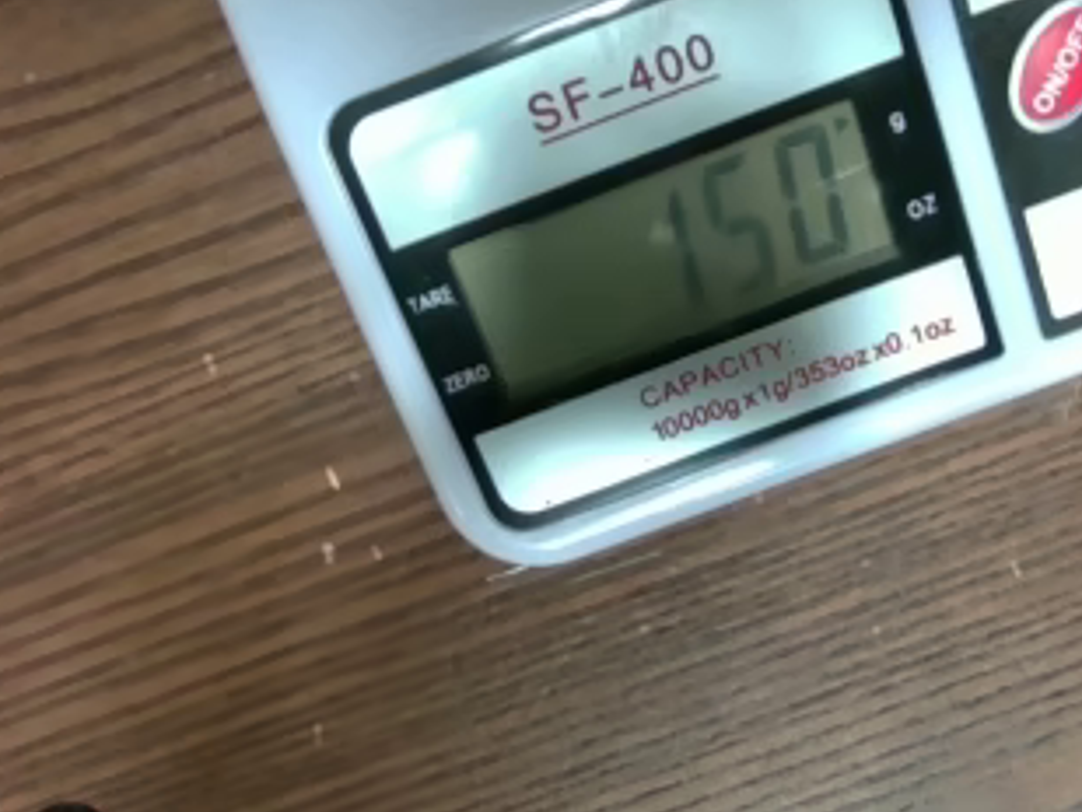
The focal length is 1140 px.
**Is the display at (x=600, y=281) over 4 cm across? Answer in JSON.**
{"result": false}

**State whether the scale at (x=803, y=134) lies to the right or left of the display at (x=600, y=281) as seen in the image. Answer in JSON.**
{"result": "right"}

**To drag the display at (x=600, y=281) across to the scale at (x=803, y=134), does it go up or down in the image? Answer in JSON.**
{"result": "up"}

